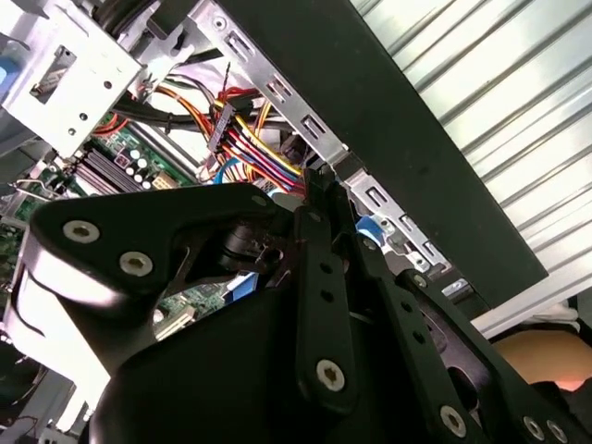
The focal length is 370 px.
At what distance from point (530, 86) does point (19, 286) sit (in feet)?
1.245

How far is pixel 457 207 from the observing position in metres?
0.177

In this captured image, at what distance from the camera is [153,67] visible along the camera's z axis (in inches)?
9.73

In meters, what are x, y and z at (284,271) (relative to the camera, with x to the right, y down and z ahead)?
(-0.003, 0.014, 0.100)

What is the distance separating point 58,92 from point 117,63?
30 mm

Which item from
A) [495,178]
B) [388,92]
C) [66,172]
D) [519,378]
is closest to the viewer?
[519,378]

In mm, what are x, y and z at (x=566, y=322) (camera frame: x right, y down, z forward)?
(537, 202, 715)

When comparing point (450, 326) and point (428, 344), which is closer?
point (428, 344)

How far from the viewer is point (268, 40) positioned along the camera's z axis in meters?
0.139

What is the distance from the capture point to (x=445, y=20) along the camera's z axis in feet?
0.946

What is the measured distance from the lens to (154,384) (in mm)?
57

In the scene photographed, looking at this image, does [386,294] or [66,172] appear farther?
[66,172]

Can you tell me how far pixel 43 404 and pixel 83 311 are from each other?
0.380 m

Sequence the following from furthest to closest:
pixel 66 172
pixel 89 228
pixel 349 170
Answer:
pixel 66 172
pixel 349 170
pixel 89 228

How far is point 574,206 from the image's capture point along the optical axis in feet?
1.239

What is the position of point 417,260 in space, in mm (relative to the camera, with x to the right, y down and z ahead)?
(71, 23, 212)

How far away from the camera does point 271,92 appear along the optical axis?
153mm

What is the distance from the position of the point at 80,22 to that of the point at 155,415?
0.154 m

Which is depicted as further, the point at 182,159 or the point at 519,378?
the point at 182,159

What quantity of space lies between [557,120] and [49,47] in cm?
38.8

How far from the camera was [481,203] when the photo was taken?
0.175 meters

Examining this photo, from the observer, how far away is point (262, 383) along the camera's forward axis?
0.066 metres

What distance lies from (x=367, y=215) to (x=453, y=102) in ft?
0.629
